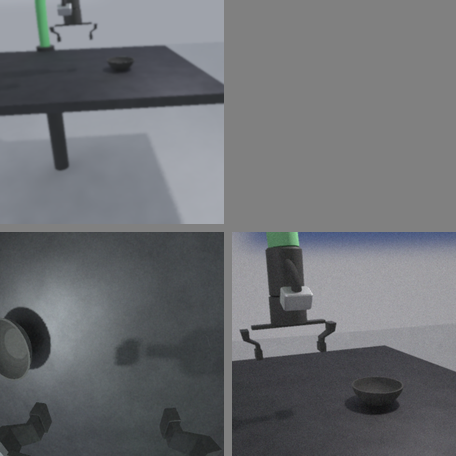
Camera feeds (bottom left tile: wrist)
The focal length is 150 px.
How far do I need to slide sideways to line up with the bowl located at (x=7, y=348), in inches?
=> left by 6.5 inches
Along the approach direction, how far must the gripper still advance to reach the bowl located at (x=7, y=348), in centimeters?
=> 9.9 centimeters
